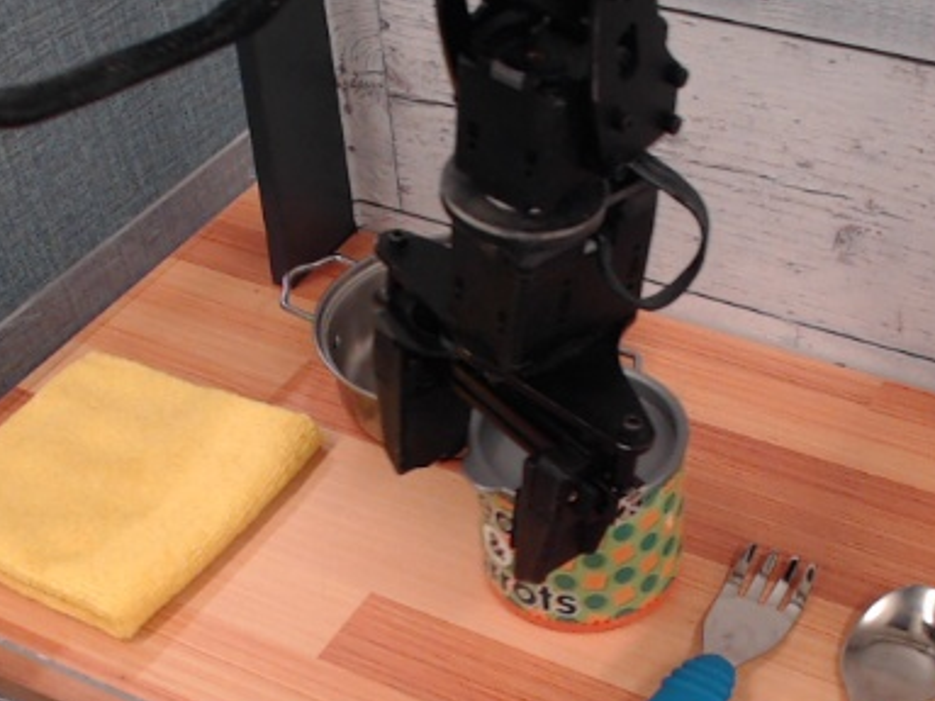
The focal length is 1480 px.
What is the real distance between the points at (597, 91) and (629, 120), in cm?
2.0
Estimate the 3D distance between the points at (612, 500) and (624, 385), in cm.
2.9
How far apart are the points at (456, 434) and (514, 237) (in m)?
0.113
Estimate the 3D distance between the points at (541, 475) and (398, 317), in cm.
6.6
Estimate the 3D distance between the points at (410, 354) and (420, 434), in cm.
3.3
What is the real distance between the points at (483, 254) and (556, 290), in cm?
2.0
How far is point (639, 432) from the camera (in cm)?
36.2
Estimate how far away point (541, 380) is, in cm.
37.1
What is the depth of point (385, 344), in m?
0.405
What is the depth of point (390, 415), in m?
0.422
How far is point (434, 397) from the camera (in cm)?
42.4
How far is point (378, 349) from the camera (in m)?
0.409
